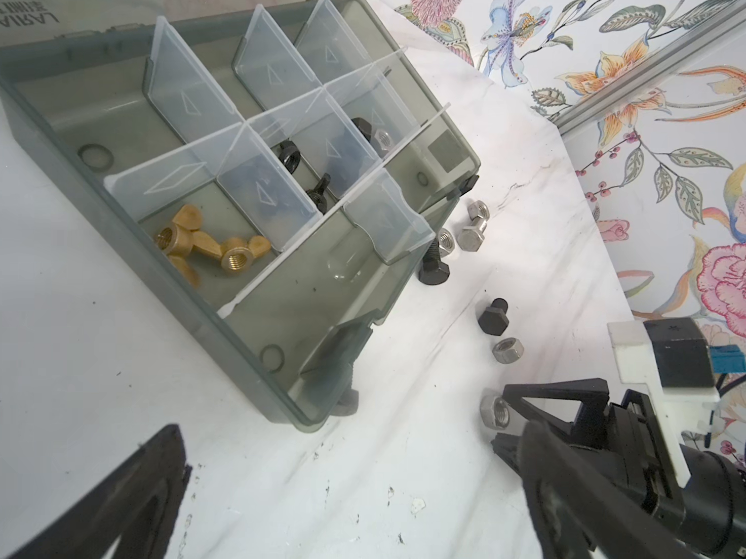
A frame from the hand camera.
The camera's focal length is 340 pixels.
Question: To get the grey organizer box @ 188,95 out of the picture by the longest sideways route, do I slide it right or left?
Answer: right

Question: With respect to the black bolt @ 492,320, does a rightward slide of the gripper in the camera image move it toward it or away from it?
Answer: toward it

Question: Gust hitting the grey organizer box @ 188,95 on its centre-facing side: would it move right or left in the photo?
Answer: left

